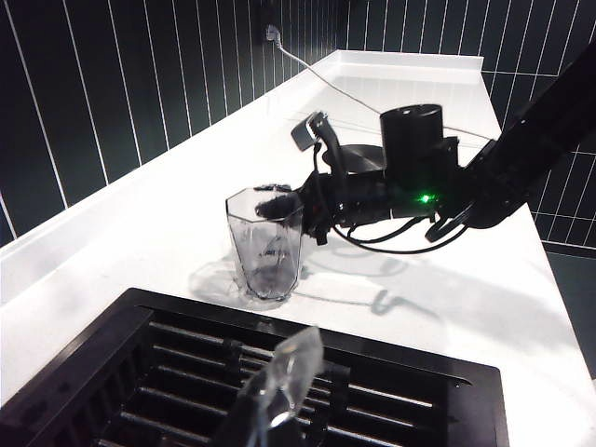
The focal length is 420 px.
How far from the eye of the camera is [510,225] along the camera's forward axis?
63.7 cm

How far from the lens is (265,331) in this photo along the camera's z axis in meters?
0.431

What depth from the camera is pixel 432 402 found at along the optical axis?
38.5 cm

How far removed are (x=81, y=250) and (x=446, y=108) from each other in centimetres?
105.0

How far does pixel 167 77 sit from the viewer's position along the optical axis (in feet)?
2.303

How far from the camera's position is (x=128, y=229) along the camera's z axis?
2.013ft

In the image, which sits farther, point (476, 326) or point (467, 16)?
point (467, 16)

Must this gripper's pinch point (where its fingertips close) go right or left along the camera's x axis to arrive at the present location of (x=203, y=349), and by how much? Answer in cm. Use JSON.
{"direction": "left", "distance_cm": 9.9}

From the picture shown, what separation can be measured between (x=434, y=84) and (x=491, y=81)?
37.2 cm

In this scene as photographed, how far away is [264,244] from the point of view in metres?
0.428

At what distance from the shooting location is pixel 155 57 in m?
0.665

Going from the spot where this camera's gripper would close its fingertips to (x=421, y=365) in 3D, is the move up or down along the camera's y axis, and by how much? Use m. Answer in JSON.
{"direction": "down", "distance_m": 0.093}

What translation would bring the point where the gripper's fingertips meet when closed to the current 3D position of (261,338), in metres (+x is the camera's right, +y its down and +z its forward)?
(-0.036, 0.078, 0.335)

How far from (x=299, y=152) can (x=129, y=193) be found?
38.8 centimetres

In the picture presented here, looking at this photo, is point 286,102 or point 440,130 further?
point 286,102

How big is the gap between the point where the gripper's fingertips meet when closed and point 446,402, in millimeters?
317

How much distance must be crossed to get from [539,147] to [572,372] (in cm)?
21.4

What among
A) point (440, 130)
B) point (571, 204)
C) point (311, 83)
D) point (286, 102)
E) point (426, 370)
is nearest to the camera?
point (426, 370)

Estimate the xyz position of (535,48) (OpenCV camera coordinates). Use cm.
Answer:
(89.6, -68.6, 165.6)

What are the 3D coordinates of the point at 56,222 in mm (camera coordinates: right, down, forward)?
(-305, -3, 520)

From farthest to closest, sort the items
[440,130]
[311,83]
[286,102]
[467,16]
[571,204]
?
1. [571,204]
2. [467,16]
3. [311,83]
4. [286,102]
5. [440,130]

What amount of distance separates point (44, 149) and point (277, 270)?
1.021 ft

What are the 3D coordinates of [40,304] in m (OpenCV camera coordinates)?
(-0.293, 0.088, 0.469)

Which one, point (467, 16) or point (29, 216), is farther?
point (467, 16)

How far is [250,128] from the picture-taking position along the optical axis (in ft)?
3.285

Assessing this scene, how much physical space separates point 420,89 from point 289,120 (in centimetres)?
58.4

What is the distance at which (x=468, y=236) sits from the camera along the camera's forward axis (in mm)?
612
